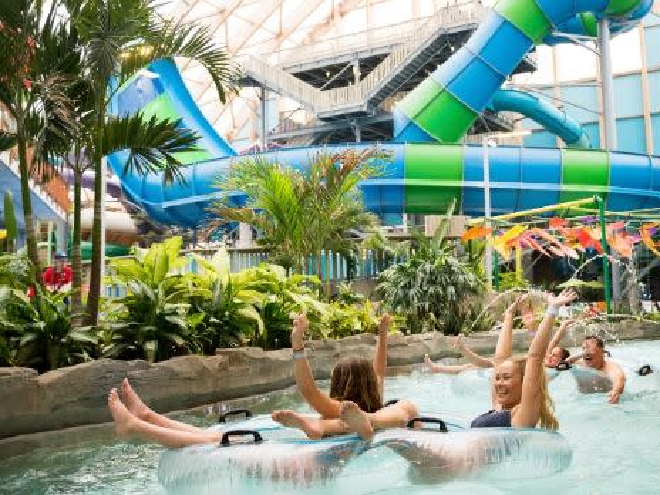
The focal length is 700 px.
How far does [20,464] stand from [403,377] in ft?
15.8

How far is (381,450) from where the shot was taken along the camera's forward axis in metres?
2.95

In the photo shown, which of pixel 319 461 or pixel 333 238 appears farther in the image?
pixel 333 238

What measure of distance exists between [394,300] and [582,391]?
17.7ft

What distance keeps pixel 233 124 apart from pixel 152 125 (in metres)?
26.3

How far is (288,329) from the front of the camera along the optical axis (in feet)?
23.6

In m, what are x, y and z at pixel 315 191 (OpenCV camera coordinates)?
(-0.20, -0.76, 9.53)

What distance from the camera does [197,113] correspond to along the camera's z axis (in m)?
18.7

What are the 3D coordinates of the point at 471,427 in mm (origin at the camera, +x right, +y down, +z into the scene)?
(687, 873, 3404)

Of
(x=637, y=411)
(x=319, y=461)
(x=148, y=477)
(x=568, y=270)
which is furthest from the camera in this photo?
(x=568, y=270)

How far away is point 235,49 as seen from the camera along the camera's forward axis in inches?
1089

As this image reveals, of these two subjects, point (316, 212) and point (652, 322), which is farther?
point (652, 322)

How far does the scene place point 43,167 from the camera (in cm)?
580

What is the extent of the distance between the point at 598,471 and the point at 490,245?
955 cm

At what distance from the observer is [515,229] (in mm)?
11802

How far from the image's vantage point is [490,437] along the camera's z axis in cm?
301

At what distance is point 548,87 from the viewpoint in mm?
25703

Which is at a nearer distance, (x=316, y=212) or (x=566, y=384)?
(x=566, y=384)

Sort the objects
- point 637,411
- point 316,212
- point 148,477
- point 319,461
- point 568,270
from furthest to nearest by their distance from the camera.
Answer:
point 568,270, point 316,212, point 637,411, point 148,477, point 319,461

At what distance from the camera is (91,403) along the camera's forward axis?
15.5 feet

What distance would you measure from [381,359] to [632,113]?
23.8 m

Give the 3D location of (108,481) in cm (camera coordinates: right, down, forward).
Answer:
(-112, 118, 359)

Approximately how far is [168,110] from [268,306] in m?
12.2
